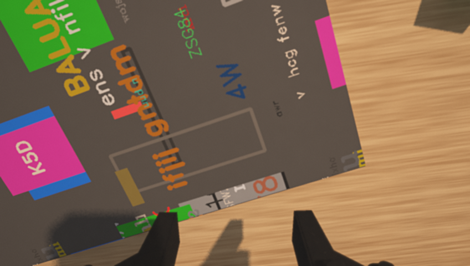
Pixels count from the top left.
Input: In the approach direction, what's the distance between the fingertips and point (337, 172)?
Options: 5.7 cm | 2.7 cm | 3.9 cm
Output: 3.9 cm
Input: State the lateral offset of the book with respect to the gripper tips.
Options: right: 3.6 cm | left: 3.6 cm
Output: left: 3.6 cm
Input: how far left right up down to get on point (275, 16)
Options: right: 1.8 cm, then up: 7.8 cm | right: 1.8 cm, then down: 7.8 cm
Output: right: 1.8 cm, then up: 7.8 cm
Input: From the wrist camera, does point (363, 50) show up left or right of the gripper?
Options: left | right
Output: right
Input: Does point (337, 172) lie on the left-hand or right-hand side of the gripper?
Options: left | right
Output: right
